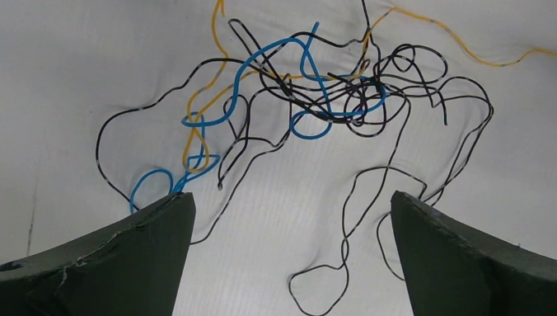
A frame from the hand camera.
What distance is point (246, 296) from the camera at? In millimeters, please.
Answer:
286 mm
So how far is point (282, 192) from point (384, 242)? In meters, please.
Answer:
0.098 m
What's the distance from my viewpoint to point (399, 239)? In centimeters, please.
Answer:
13.8 cm
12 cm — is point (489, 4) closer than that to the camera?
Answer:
nope
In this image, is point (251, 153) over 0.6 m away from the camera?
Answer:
nope
